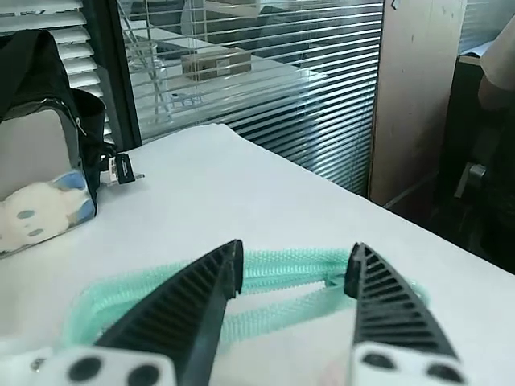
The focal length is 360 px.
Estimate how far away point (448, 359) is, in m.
0.079
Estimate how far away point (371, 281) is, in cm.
10.9
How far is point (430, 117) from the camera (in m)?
0.944
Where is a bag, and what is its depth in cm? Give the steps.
Position in the image: (52, 145)
Endpoints: (57, 50), (57, 234)
Apparent size = 234 − 50 = 184 px
Physical size ≈ 21.4 cm
Depth = focal length × physical size / apparent size = 360 × 21.4 / 184 = 41.9 cm
